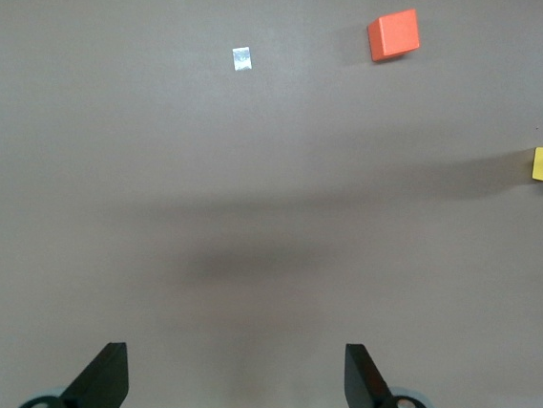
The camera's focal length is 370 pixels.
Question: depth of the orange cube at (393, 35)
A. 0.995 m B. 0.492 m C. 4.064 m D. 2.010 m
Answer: B

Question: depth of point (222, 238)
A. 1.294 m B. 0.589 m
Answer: B

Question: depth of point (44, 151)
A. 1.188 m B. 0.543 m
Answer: B

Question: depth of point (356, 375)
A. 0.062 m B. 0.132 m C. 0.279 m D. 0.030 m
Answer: B

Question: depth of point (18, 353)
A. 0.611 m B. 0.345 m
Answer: A

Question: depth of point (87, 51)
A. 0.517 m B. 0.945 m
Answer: A

